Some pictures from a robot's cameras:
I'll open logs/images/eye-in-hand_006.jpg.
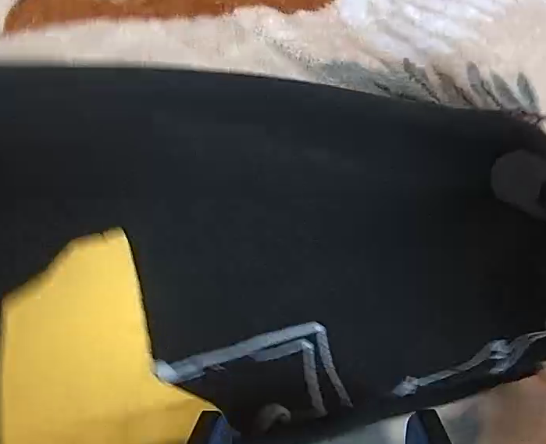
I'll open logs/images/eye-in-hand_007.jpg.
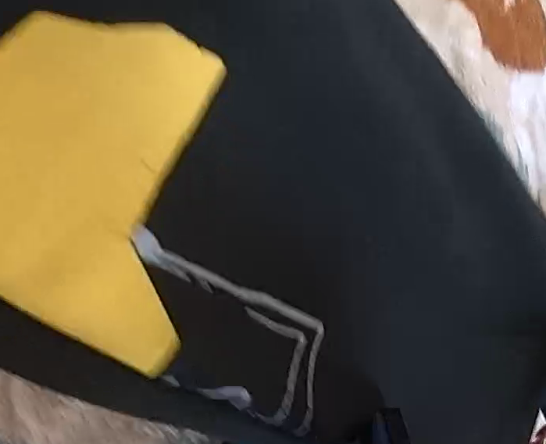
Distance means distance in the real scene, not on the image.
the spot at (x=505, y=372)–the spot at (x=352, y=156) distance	0.10 m
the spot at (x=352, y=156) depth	0.12 m
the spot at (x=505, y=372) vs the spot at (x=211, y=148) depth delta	0.05 m
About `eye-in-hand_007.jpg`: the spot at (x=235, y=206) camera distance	0.10 m
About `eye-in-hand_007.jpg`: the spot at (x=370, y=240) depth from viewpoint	0.12 m
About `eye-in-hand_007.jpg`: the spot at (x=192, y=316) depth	0.10 m
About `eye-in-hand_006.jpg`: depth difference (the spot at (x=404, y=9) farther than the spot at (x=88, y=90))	0.08 m
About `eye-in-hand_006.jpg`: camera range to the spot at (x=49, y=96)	0.14 m
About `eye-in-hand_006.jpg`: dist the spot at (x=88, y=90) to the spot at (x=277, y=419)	0.12 m
